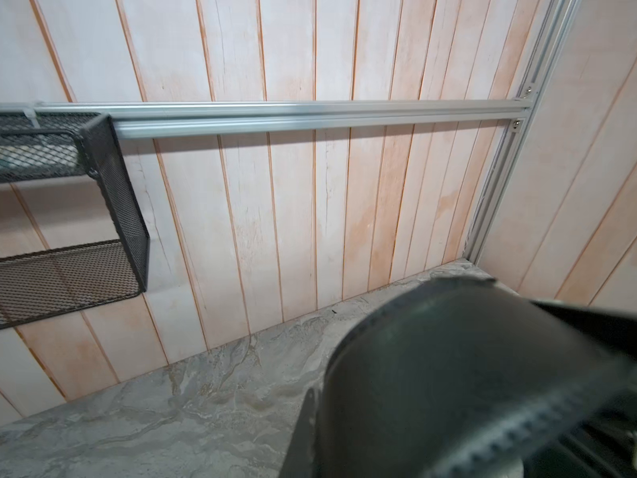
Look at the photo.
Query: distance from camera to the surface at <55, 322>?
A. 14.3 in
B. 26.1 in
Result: A.
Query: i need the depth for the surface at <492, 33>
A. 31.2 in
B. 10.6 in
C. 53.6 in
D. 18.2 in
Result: D.
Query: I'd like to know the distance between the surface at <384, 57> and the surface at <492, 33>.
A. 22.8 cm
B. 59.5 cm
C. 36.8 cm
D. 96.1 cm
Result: A.
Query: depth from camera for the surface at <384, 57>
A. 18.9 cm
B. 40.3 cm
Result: B.
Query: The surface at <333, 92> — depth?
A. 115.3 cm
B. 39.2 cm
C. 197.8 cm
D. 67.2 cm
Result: B.
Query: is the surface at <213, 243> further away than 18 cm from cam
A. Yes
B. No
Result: A.
